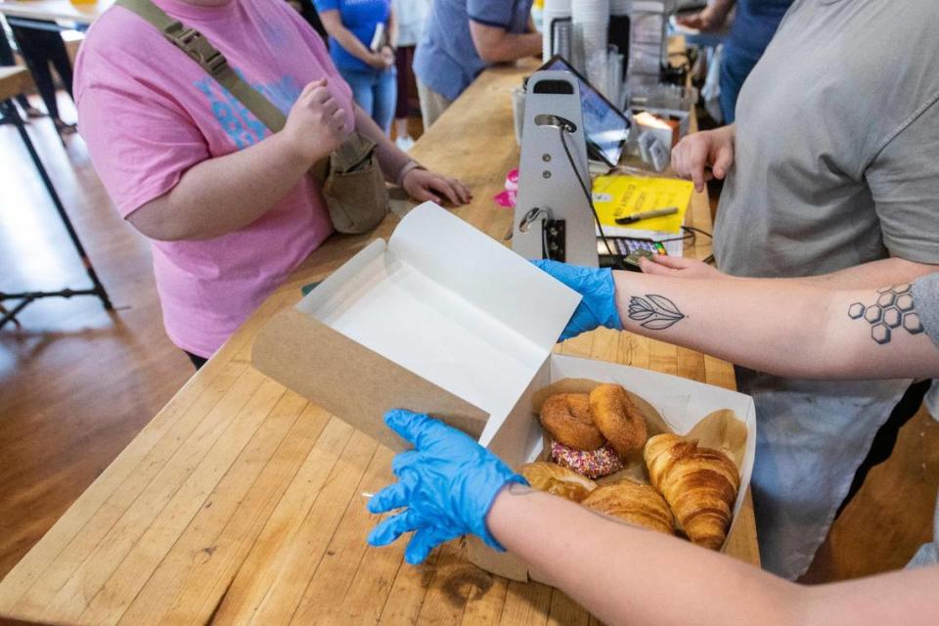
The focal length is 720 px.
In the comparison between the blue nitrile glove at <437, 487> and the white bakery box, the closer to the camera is the blue nitrile glove.
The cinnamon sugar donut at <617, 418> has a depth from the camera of 706 mm.
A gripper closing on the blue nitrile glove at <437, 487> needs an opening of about 91 mm.
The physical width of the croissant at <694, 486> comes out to 70 mm.
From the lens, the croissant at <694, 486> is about 644 mm away.
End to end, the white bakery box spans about 495 mm.
